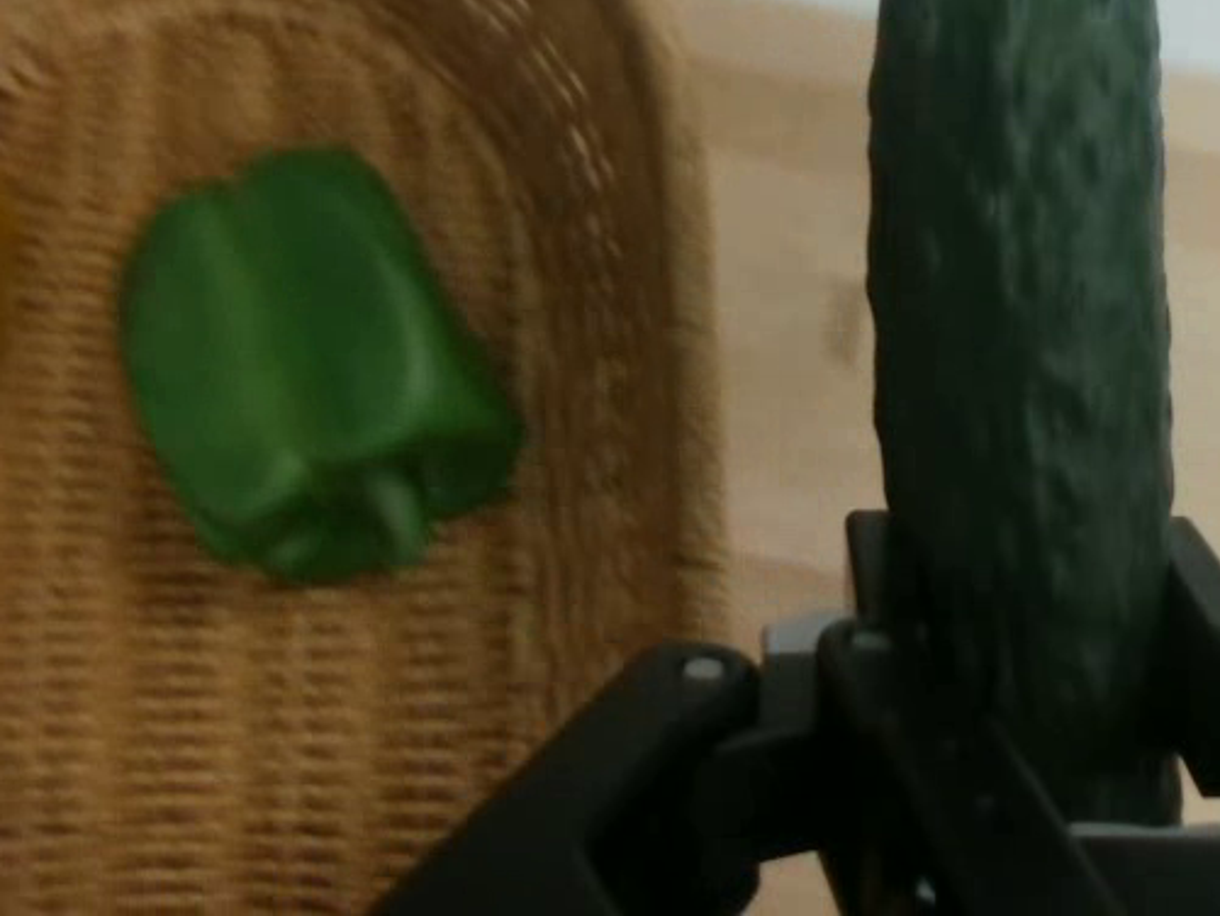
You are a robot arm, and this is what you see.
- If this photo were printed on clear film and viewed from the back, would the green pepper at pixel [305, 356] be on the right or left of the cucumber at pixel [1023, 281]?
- Right
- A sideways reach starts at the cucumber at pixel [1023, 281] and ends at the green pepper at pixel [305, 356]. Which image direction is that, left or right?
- Left
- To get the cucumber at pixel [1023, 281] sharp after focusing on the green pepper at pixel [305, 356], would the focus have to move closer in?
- Yes
